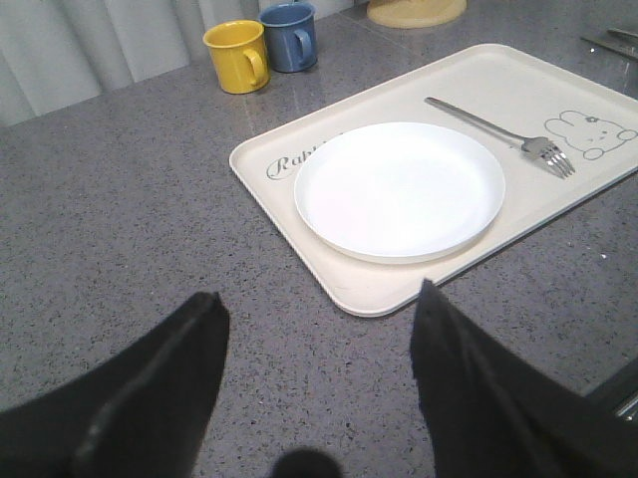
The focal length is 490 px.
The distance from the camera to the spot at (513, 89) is 54.9cm.
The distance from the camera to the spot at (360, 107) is 56.7cm.
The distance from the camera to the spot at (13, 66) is 60.2cm.
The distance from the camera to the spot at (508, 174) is 44.7cm.
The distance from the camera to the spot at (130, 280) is 41.3cm.
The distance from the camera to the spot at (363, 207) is 43.6cm.
